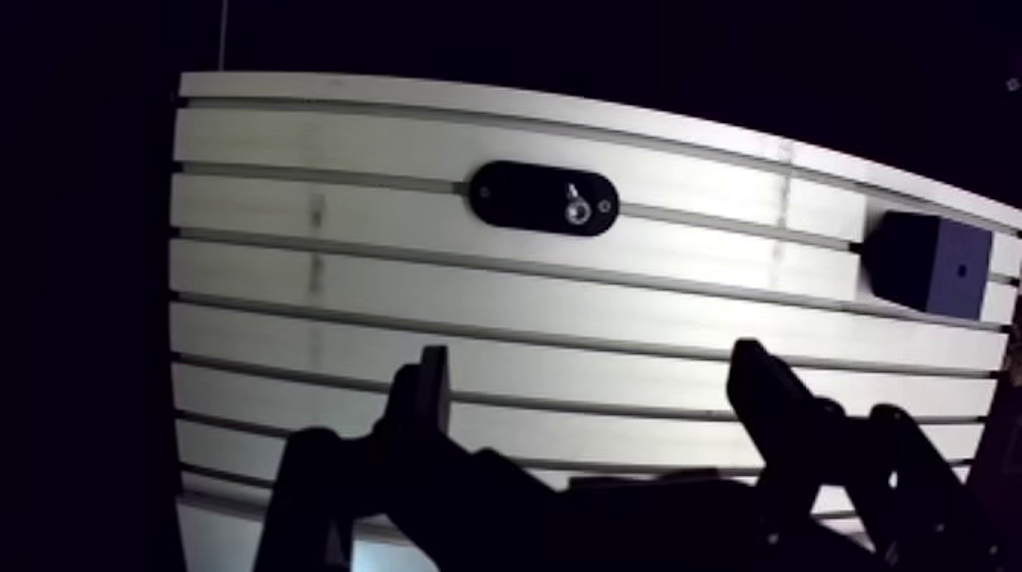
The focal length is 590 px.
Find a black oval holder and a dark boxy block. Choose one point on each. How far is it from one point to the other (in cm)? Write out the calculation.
Black oval holder: at (534, 197), depth: about 39.0 cm
Dark boxy block: at (923, 251), depth: about 35.5 cm
Offset across the image: about 30.4 cm
Depth offset = 39.0 - 35.5 = 3.5 cm
Straight-line distance = sqrt(offset across the image^2 + depth offset^2) = sqrt(30.4^2 + 3.5^2) = 30.6 cm
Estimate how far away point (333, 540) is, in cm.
9.4
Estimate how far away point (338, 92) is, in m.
0.386
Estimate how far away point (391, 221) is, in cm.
40.4
